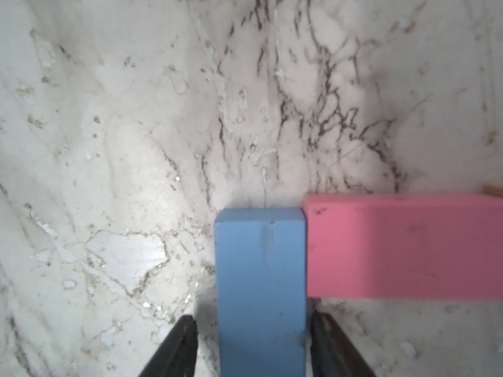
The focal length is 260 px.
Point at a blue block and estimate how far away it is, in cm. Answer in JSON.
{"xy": [260, 237], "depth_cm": 8.1}
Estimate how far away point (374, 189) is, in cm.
9.2
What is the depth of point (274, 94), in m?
0.089
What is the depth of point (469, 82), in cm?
8.5
